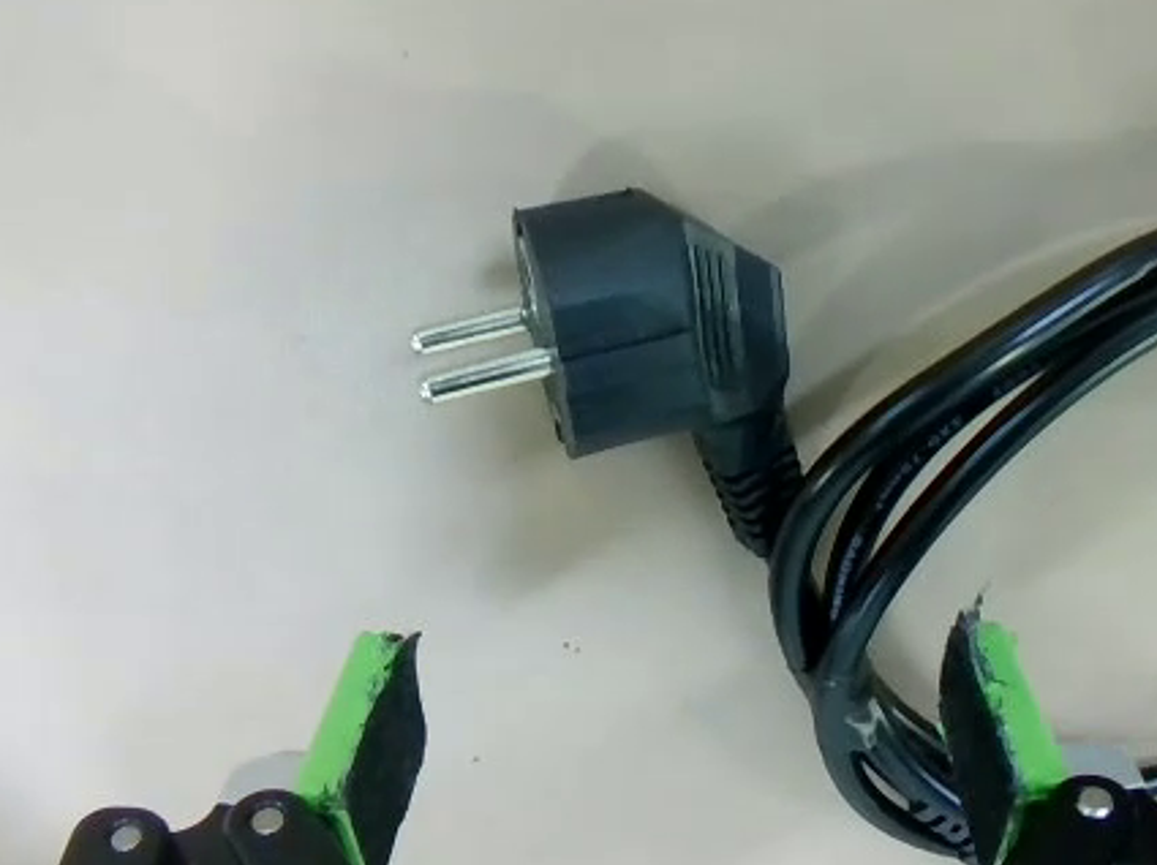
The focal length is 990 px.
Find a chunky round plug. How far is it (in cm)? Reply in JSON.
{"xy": [652, 325], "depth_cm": 13.5}
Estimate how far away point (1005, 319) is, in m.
0.148
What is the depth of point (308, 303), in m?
0.160
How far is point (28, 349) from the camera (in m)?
0.164
